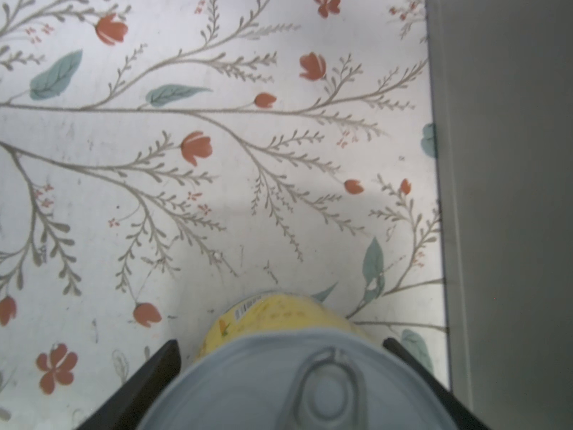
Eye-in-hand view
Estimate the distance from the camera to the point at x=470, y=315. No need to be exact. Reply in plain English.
11 cm or so.
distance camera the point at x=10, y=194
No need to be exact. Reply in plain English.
I'd estimate 10 cm.
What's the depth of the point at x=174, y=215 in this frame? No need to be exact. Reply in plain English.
11 cm, roughly.
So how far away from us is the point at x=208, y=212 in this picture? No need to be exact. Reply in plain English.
Roughly 11 cm.
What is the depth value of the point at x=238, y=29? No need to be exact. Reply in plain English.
Maybe 13 cm.
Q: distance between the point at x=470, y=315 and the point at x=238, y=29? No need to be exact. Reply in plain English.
Looks like 17 cm.
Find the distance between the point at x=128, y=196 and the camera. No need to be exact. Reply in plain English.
Around 11 cm.
